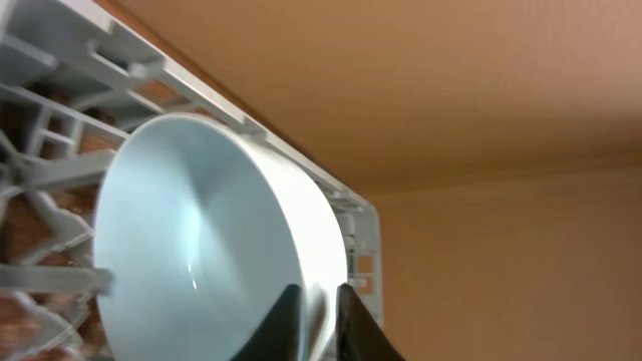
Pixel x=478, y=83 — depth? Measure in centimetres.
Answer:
33.3 centimetres.
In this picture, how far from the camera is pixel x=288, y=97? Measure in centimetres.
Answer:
36.8 centimetres.
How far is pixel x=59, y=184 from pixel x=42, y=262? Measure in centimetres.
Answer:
4.8 centimetres.
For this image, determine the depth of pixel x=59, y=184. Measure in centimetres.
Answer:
18.9 centimetres.
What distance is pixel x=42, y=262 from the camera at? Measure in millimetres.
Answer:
191 millimetres.
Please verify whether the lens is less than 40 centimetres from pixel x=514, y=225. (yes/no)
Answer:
No.
